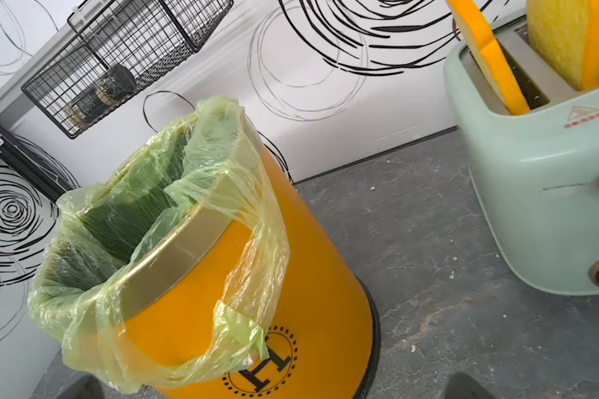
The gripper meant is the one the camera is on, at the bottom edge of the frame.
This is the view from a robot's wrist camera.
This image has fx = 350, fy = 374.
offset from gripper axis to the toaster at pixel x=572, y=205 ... 21 centimetres to the right; 3 centimetres down.
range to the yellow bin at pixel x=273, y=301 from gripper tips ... 15 centimetres.
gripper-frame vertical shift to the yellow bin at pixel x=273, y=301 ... 8 centimetres down.
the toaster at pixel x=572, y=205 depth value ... 24 centimetres.
